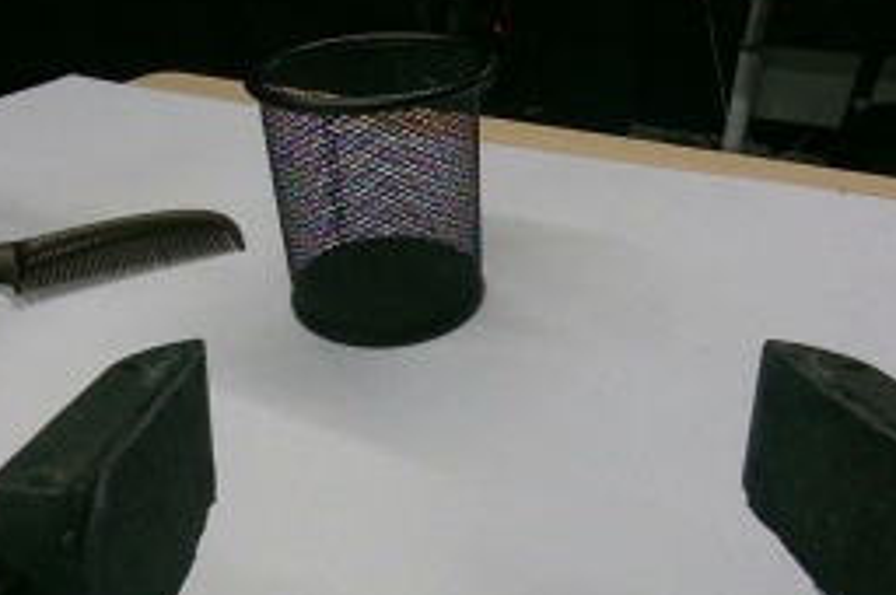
(1) Should a gripper that must stay clear of the comb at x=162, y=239 avoid moving left from the cup, as seen by the camera?
a. no
b. yes
Solution: b.
(2) If the cup were shoved straight away from the comb, which way would it slide in the camera's view, right or left?
a. left
b. right
Solution: b.
